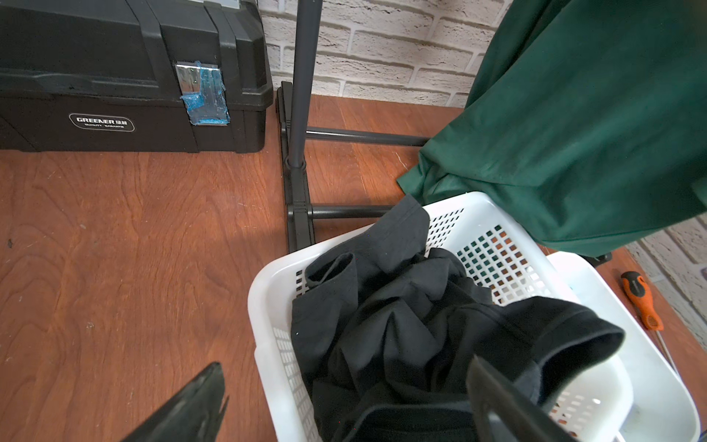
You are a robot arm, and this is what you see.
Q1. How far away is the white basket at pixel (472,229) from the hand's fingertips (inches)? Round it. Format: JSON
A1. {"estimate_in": 13}

